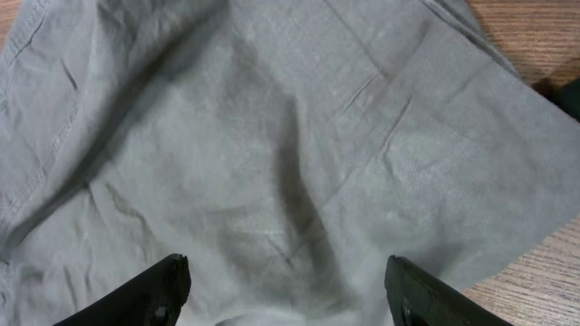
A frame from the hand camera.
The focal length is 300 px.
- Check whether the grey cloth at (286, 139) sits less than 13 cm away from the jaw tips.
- yes
